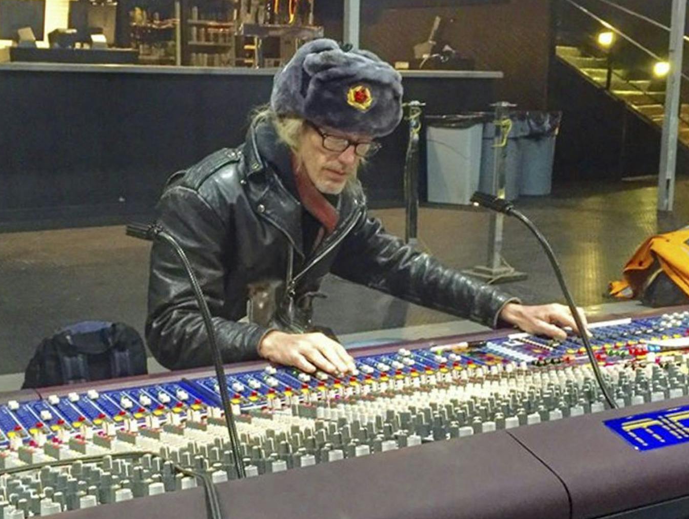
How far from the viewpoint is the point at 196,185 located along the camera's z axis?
7.00ft

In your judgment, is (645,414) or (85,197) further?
(85,197)

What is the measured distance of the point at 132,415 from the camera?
1452 mm

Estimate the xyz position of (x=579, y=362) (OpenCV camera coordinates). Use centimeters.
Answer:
(41, 18, 172)

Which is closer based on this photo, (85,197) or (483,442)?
(483,442)

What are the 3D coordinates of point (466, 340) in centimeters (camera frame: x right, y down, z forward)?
(23, 15, 190)

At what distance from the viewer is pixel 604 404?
145 centimetres

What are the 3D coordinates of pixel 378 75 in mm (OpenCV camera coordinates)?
(67, -365, 1981)

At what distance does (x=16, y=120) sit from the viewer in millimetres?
7232

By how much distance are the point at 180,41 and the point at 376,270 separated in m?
8.87

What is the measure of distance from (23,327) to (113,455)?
11.4 feet

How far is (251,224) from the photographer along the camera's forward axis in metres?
2.18

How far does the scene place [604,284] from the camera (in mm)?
5353

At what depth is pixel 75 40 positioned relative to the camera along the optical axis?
7.91 metres

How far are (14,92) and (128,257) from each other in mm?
1964

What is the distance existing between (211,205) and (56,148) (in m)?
5.64

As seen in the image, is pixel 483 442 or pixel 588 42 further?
pixel 588 42

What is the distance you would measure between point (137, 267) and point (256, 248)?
370 centimetres

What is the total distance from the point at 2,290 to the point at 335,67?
3.71 metres

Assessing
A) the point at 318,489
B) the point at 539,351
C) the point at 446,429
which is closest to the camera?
the point at 318,489

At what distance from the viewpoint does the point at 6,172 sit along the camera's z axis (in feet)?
23.8

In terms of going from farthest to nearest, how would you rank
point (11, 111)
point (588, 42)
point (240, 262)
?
point (588, 42)
point (11, 111)
point (240, 262)

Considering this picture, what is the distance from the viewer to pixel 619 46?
457 inches
